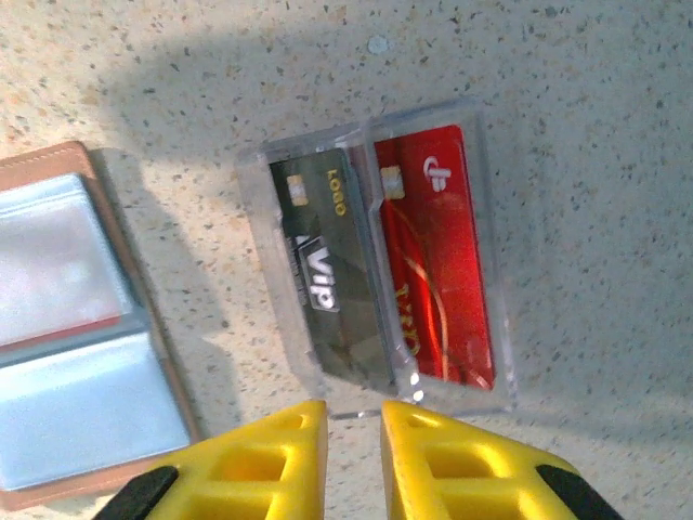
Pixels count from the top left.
Query: Quick check: is the end effector to the left of the red card near (439, 259)? Write 1 for yes and 0 for no.
Result: 1
Query: For a robot that picked up the dark card near (330, 282), which way would it carry it to reach the red card near (439, 259), left or right in the frame?
Result: right
Query: do the fingertips overshoot the dark card near (330, 282) when the gripper goes 10 centimeters forward? Write 1 for yes and 0 for no.
Result: 1
Query: Would a 4 centimeters advance along the gripper axis leave the fingertips short of the level of the red card near (439, 259)? Write 1 for yes and 0 for no.
Result: 1
